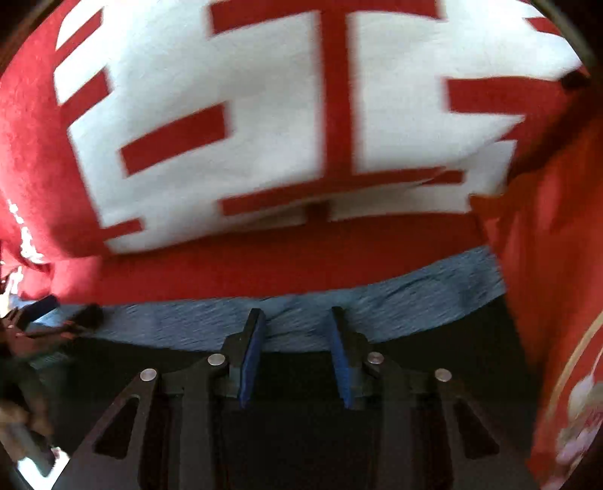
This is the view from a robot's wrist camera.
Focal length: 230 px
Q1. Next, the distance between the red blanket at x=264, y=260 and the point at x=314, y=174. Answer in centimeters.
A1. Estimated: 6.2 cm.

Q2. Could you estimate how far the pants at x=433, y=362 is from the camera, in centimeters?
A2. 10.6 cm from the camera.

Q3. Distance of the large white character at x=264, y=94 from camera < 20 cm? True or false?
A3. True.

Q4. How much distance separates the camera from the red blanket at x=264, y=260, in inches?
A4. 5.5 in or so.

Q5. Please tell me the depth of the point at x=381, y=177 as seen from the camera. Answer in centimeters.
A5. Approximately 10.3 cm.

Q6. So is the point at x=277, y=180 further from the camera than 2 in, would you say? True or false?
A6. True.

